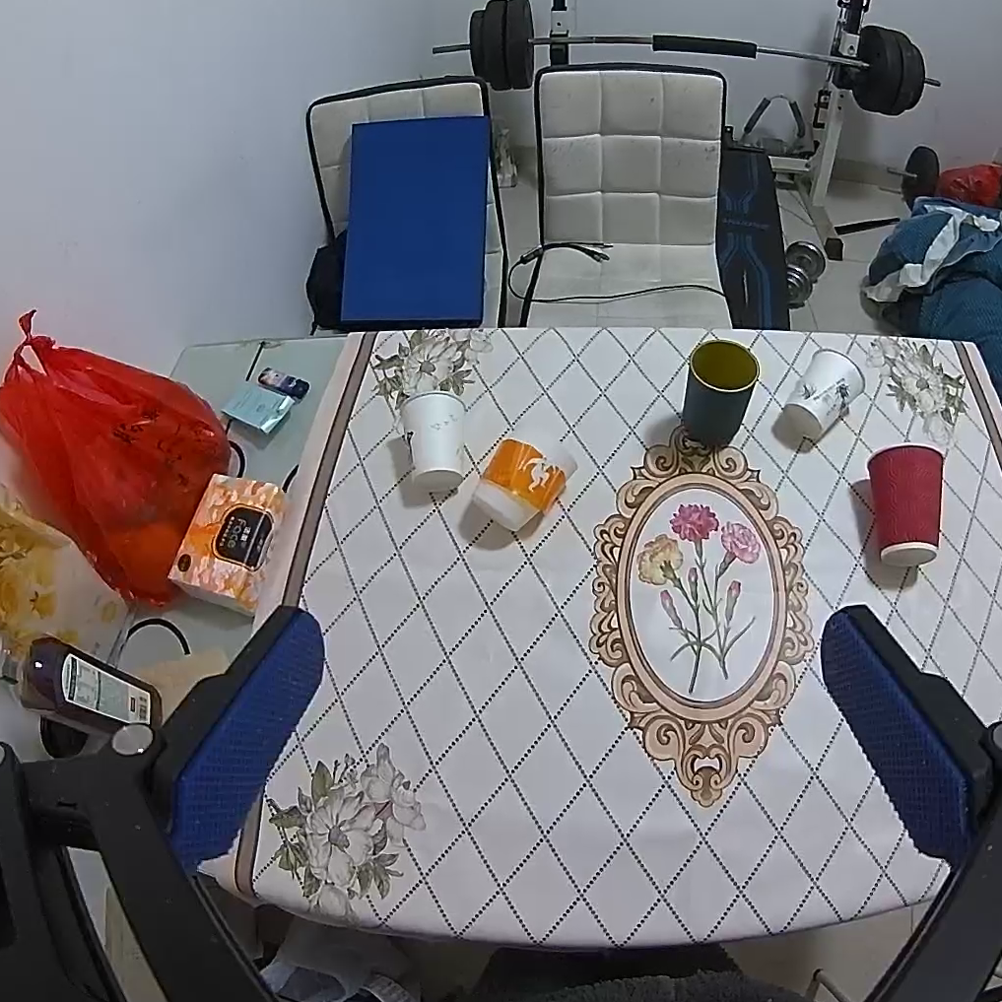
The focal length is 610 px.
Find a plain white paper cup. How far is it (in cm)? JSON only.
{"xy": [433, 428], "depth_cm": 60.2}
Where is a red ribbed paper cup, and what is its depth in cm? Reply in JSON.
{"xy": [904, 502], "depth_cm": 52.8}
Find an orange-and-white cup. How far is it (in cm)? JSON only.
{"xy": [523, 481], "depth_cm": 55.8}
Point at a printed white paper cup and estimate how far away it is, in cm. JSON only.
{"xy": [822, 393], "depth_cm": 61.8}
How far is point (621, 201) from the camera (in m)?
1.263
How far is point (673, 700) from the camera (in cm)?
49.5
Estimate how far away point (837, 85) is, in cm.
171.0
